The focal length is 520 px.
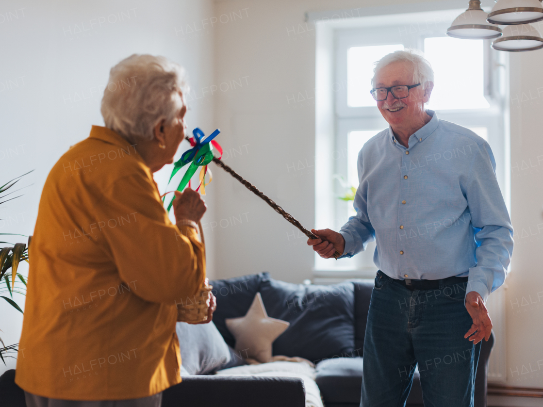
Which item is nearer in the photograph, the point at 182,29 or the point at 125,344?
the point at 125,344

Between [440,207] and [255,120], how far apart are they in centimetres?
250

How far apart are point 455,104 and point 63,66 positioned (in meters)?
2.70

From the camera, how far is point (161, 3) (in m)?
3.23

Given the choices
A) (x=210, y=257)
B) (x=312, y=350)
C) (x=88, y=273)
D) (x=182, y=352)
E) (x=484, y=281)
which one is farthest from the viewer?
(x=210, y=257)

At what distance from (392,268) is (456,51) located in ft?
8.90

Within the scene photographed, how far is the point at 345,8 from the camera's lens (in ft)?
12.3

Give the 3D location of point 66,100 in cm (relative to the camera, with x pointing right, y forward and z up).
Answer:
(-93, 240, 47)

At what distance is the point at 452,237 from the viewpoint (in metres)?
1.55

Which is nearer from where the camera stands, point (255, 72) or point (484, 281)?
point (484, 281)

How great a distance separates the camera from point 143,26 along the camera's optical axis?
9.94 ft

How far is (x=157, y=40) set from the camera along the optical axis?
3.17 meters

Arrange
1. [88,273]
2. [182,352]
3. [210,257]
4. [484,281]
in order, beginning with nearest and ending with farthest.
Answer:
[88,273] → [484,281] → [182,352] → [210,257]

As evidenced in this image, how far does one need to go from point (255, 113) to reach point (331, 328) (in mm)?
1688

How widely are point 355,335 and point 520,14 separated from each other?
78.6 inches

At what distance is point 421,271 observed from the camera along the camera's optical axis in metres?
1.56

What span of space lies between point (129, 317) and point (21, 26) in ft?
5.07

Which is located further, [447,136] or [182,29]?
[182,29]

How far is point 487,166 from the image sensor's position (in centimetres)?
155

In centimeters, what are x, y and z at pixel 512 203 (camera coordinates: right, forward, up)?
(159, 341, 0)

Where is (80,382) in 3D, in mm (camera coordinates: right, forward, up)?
(-384, 1062, -361)

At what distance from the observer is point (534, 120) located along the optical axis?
337 centimetres

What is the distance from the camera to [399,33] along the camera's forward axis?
386 cm
